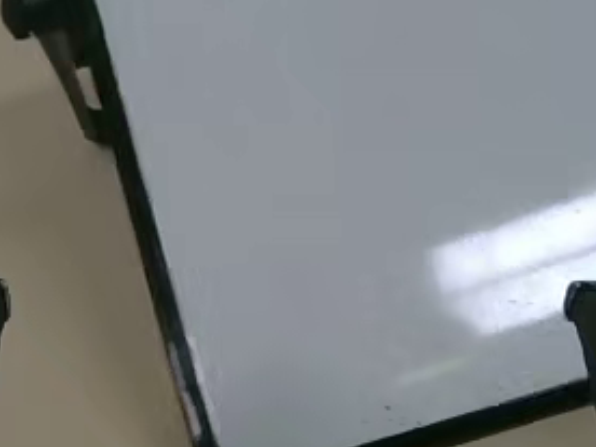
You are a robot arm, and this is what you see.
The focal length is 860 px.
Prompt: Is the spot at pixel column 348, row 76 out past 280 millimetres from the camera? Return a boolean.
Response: false

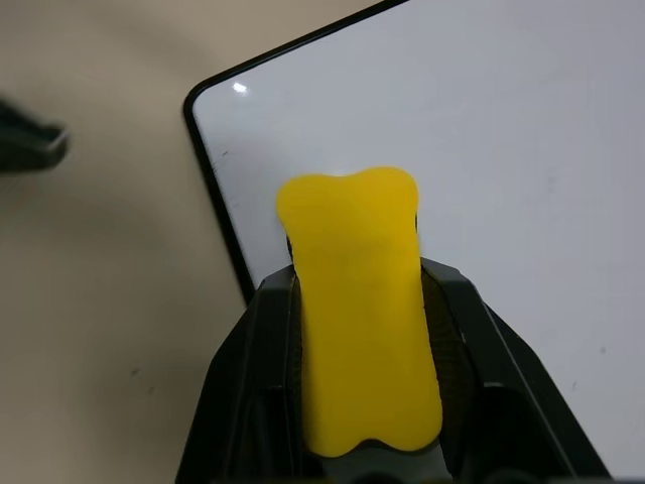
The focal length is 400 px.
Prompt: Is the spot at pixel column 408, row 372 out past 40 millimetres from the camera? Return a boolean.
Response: true

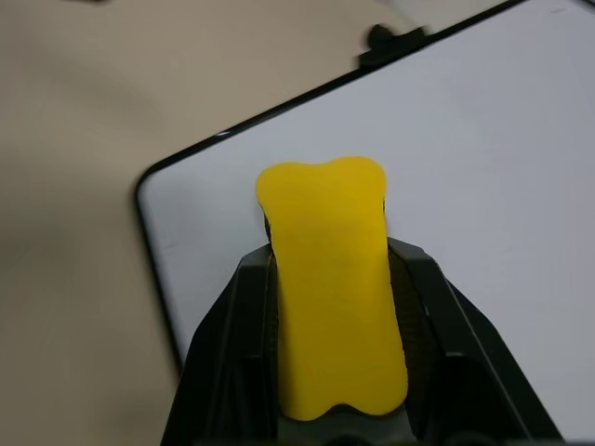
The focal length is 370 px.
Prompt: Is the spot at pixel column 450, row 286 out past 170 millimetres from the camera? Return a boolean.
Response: false

